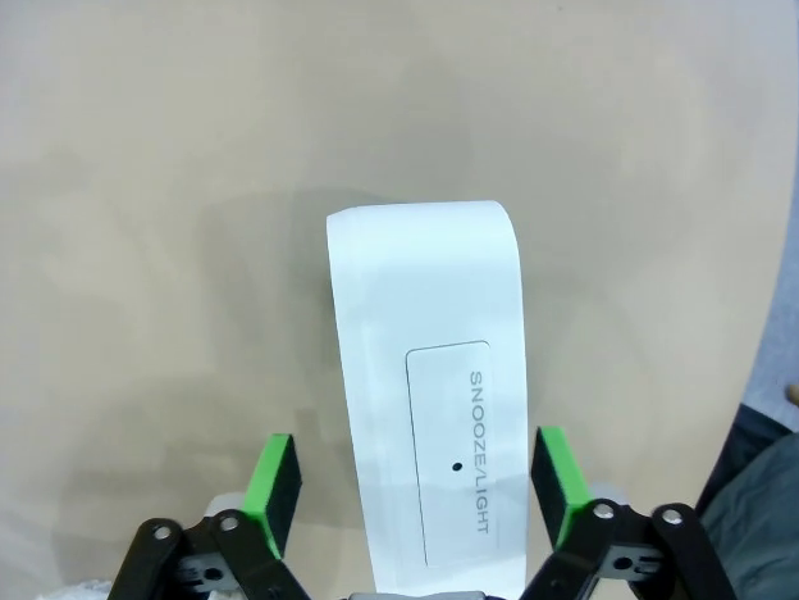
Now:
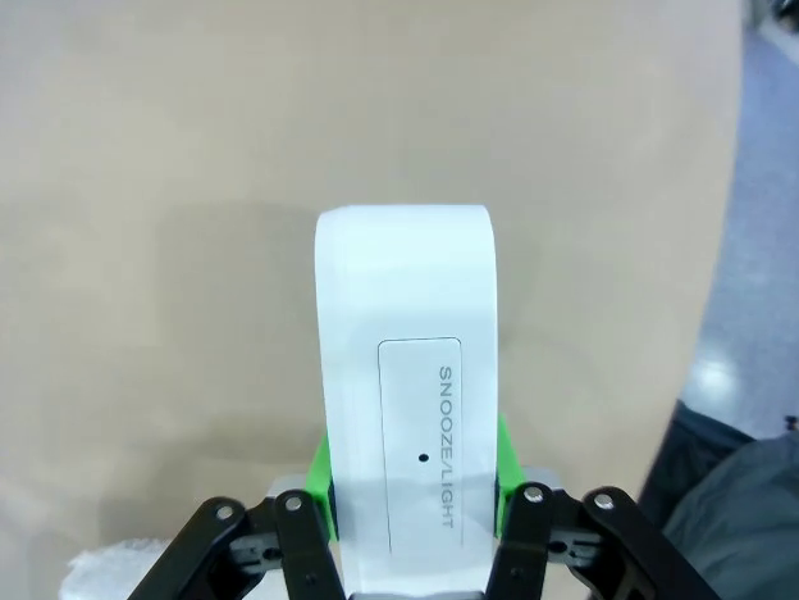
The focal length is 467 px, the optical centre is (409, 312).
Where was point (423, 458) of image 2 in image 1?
moved
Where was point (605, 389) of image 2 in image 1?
[665, 392]
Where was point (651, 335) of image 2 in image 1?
[719, 325]
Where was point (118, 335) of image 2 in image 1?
[51, 342]
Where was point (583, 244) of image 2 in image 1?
[646, 209]
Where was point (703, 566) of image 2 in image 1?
[739, 572]
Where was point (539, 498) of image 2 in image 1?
on the gripper
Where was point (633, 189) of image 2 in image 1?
[701, 141]
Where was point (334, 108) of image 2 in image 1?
[315, 28]
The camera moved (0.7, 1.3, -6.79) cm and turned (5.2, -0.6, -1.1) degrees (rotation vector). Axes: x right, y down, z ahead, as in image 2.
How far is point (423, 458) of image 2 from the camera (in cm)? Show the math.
Same point in image 1: it moved, so can't triangulate
Estimated depth ≈ 11.4 cm
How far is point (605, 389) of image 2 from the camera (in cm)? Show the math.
Same point in image 1: (665, 392)
Lens distortion: too large to triangulate
Estimated depth ≈ 26.2 cm
